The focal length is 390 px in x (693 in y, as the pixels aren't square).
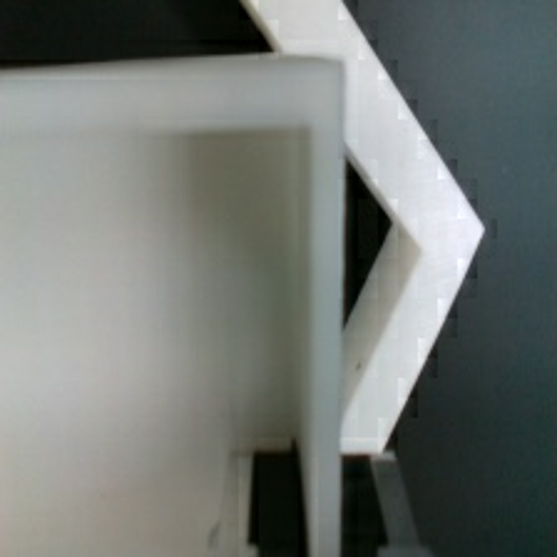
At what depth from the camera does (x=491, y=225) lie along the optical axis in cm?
19.6

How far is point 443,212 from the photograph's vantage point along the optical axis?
16.2cm

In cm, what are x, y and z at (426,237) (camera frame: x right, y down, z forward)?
(5.9, -0.9, 16.2)

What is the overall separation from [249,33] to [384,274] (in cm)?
8.4

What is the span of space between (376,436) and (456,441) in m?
0.067

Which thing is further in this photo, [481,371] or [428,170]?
[481,371]

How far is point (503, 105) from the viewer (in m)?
0.187

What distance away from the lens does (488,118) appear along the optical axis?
187mm

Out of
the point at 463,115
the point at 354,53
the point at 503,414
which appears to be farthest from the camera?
the point at 503,414

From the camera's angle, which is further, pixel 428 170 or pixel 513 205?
pixel 513 205

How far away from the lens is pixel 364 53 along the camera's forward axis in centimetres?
14.8

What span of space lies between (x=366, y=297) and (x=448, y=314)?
0.154ft

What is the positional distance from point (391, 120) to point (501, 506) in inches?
5.98

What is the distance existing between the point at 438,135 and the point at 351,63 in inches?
2.36

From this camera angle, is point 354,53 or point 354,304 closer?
point 354,53

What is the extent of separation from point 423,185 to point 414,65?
0.038 meters

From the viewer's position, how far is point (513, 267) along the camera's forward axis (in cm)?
20.1

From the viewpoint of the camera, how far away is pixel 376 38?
0.173m

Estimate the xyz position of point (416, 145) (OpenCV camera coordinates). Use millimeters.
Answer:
(53, -29, 156)

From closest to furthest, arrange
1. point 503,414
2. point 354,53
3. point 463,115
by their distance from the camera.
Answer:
point 354,53 → point 463,115 → point 503,414

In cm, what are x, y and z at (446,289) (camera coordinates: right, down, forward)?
(6.9, 0.4, 16.7)

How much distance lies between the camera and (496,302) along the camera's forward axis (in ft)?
0.665

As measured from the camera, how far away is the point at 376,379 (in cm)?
16.8
